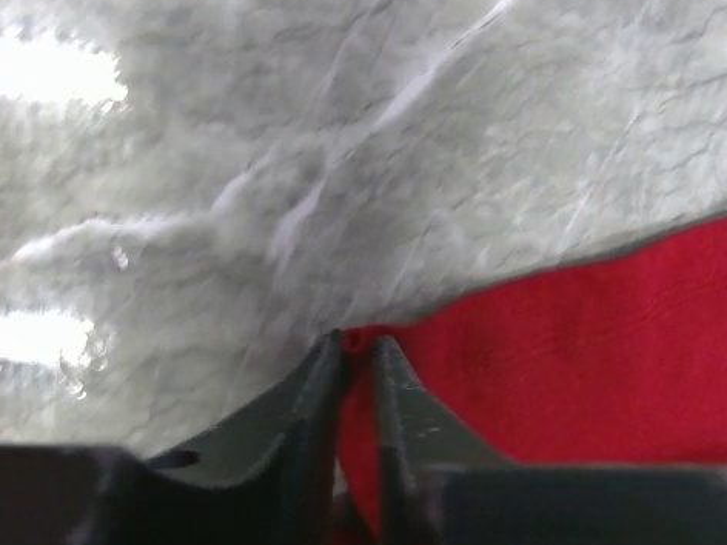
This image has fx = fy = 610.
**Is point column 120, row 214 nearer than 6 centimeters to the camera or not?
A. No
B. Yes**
A

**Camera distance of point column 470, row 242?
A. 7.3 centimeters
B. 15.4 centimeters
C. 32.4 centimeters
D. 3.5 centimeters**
B

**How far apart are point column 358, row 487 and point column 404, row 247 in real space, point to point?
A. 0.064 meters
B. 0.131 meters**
A

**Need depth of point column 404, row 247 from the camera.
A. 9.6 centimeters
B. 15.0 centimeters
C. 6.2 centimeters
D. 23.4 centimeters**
B

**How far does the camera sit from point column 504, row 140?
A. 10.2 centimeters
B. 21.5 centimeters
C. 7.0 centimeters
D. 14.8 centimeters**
D

